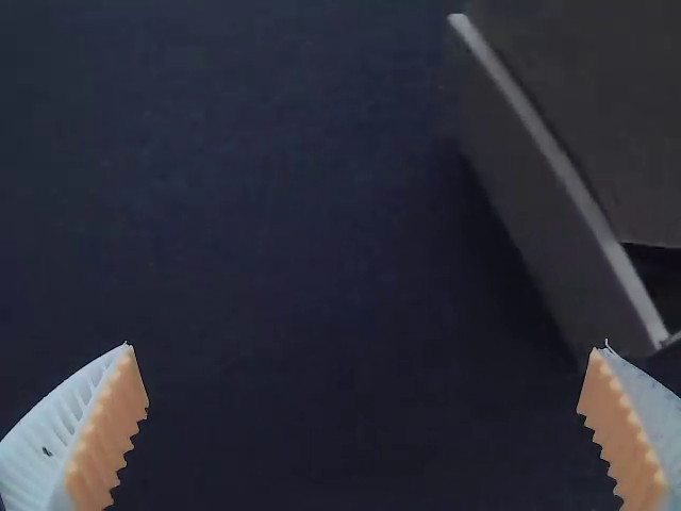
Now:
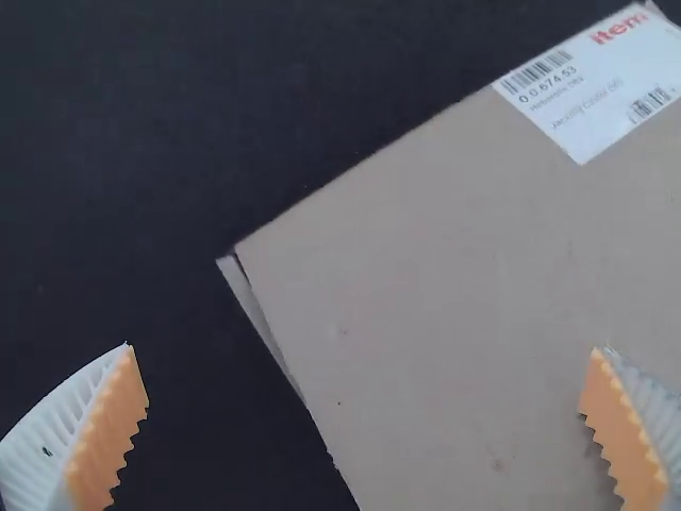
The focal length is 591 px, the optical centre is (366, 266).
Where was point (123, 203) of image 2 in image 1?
[300, 57]
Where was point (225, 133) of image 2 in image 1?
[412, 20]
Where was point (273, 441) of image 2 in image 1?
[427, 284]
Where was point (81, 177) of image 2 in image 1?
[255, 32]
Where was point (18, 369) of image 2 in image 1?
[127, 196]
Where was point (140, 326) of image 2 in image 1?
[298, 160]
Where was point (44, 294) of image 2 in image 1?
[185, 124]
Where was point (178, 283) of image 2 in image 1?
[349, 126]
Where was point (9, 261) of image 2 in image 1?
[148, 94]
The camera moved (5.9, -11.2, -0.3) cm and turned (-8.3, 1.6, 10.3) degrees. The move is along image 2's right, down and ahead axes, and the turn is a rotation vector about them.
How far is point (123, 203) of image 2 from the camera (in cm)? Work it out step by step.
Same point in image 1: (300, 57)
Lens distortion: too large to triangulate
Estimated depth ~ 27.9 cm
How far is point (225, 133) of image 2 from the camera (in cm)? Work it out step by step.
Same point in image 1: (412, 20)
Lens distortion: too large to triangulate
Estimated depth ~ 27.7 cm
